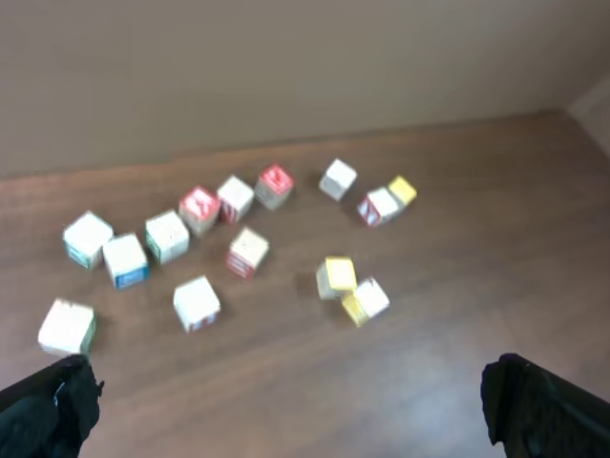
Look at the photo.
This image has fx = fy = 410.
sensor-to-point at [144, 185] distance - 434 mm
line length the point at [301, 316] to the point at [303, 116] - 241 mm
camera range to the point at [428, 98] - 585 mm
